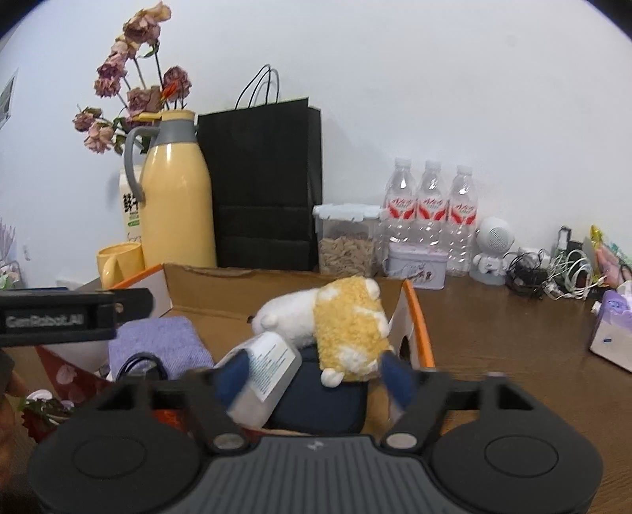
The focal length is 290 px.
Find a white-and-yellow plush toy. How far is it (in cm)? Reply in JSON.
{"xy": [352, 329], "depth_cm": 20.1}
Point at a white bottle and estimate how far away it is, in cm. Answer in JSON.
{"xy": [464, 199], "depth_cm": 49.7}
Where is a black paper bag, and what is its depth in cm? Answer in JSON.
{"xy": [264, 152], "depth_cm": 48.8}
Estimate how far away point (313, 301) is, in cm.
25.3
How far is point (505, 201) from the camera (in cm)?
51.1
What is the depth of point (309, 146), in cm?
46.6
